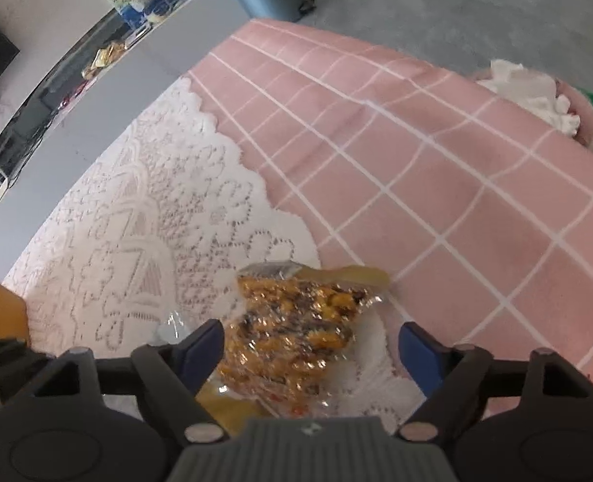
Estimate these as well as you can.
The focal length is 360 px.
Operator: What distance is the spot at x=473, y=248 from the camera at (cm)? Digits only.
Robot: 15.8
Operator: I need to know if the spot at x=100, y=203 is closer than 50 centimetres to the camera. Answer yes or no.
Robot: yes
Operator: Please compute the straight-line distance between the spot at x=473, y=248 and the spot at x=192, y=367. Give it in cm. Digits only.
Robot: 13.3
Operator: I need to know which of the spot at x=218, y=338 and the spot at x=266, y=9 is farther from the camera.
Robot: spot at x=266, y=9
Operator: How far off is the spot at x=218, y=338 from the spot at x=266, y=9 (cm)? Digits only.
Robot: 155.3
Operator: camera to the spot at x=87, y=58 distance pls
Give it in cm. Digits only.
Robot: 147.3
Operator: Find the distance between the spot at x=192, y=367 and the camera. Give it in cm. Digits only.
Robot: 10.0
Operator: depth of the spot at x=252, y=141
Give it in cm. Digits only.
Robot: 28.4
